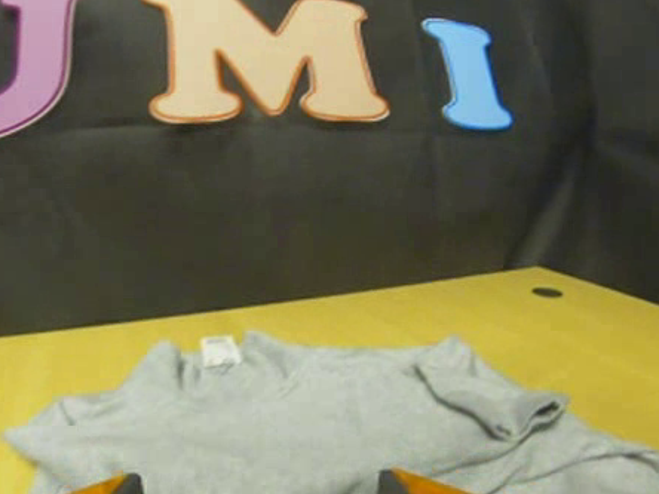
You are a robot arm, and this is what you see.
Range to the point at x=17, y=245?
(A) 90.8 cm (B) 58.0 cm
Answer: B
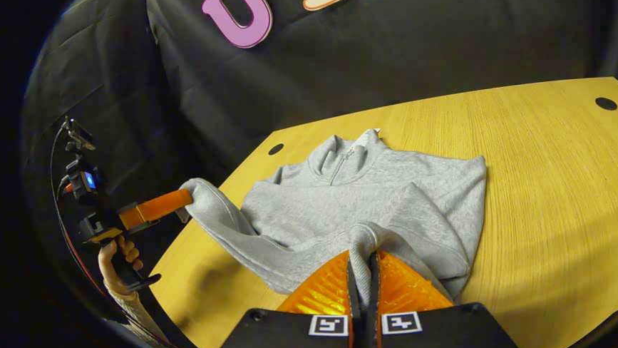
Range to the point at x=448, y=8?
(A) 6.8 cm (B) 29.3 cm (C) 3.3 cm (D) 14.2 cm
Answer: B
